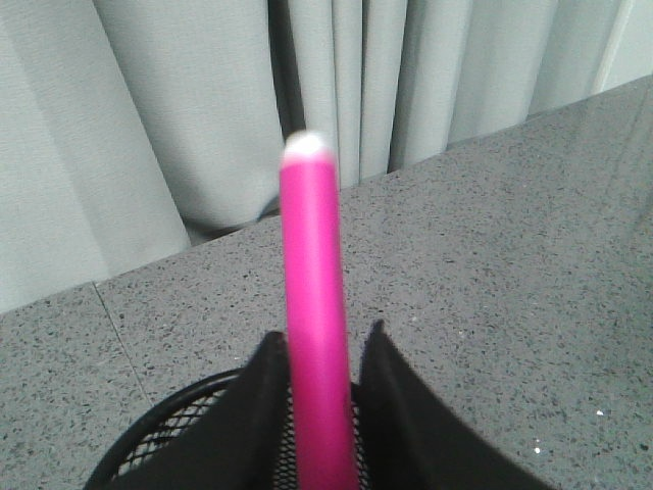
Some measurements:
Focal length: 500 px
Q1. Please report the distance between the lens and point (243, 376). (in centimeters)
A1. Relative to the camera, point (243, 376) sits at a depth of 8.9 centimeters.

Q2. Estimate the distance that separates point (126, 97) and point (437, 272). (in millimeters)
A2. From point (126, 97) to point (437, 272) it is 215 millimeters.

